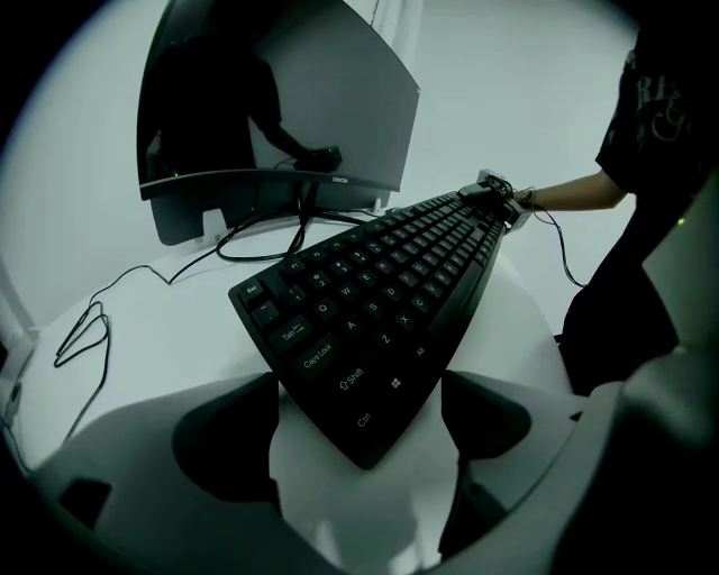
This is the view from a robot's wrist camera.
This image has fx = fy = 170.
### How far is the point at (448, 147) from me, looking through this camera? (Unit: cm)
approx. 64.7 centimetres

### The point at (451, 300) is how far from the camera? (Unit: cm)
approx. 12.9 centimetres

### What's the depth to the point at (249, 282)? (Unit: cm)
approx. 11.6 centimetres

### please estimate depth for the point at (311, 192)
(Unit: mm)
approx. 343 millimetres

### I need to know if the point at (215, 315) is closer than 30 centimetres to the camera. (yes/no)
yes

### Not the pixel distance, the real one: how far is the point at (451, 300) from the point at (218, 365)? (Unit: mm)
approx. 190 millimetres

